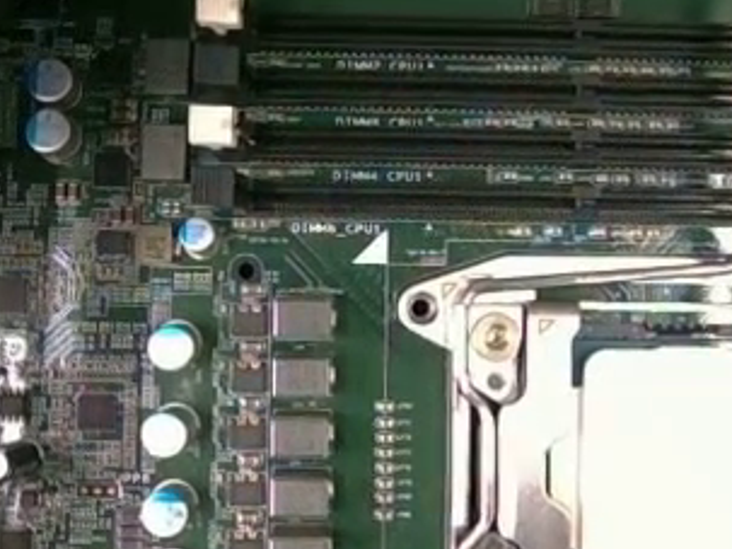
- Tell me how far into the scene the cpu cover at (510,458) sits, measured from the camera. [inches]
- That's 6.6 in.
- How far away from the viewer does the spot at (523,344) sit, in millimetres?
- Roughly 168 mm from the viewpoint.
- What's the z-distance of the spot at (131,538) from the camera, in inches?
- Depth: 6.8 in.
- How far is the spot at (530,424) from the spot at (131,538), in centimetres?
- Around 7.4 cm, point to point.
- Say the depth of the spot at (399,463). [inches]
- It's about 6.8 in away.
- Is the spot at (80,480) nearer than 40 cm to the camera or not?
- yep
